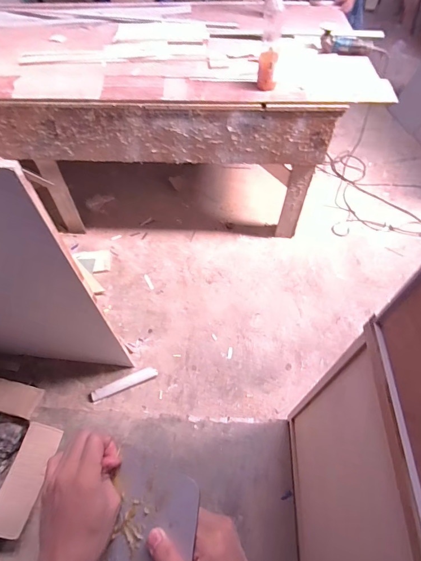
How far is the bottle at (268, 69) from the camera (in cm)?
141.0
